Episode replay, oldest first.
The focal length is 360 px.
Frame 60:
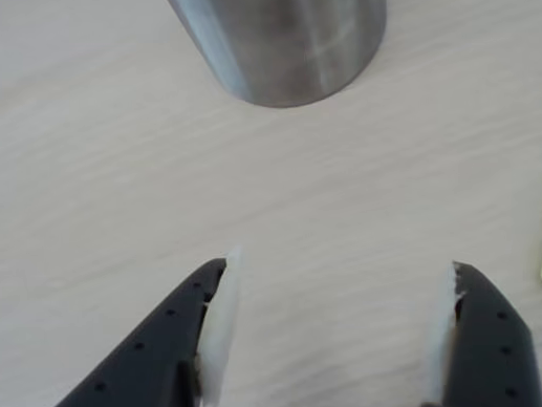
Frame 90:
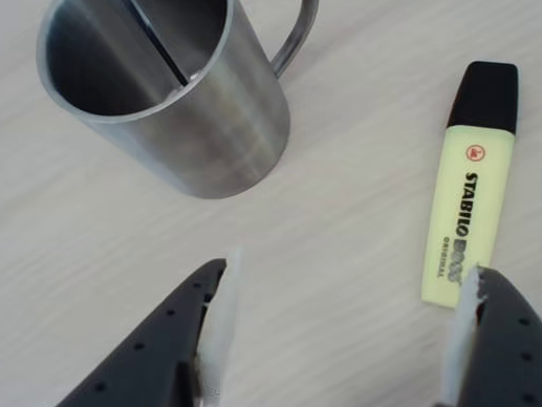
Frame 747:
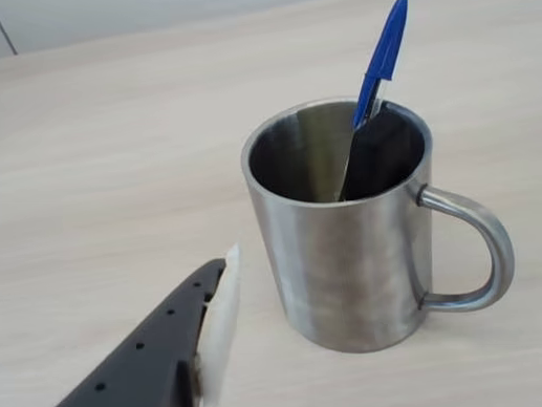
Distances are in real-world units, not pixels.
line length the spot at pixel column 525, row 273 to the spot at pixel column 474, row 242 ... 37 mm
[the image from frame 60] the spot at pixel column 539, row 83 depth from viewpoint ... 182 mm
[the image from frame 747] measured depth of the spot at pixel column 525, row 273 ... 266 mm
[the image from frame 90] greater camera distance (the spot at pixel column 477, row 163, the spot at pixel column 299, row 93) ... the spot at pixel column 299, row 93
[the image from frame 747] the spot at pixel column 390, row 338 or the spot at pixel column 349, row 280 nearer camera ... the spot at pixel column 349, row 280
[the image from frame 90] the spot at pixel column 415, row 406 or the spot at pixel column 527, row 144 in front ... the spot at pixel column 415, row 406
